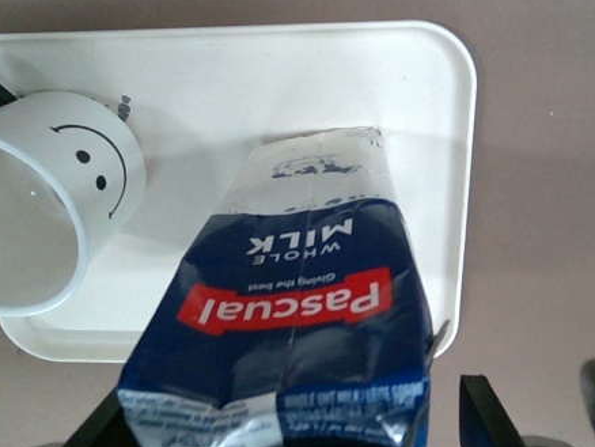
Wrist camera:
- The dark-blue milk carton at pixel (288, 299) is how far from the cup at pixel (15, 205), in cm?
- Measured point to point, the cup at pixel (15, 205) and the dark-blue milk carton at pixel (288, 299) are 22.5 cm apart.
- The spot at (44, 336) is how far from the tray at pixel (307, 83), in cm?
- Measured point to point, the tray at pixel (307, 83) and the spot at (44, 336) are 26.0 cm apart.
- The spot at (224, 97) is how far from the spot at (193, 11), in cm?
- Measured point to point, the spot at (193, 11) and the spot at (224, 97) are 4.6 cm apart.
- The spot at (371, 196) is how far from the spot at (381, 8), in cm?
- Measured point to point, the spot at (381, 8) and the spot at (371, 196) are 12.2 cm apart.
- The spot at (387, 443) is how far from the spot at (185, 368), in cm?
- Measured point to point, the spot at (185, 368) and the spot at (387, 443) are 4.6 cm apart.
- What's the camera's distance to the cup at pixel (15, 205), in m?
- The cup at pixel (15, 205) has a depth from the camera of 0.301 m.
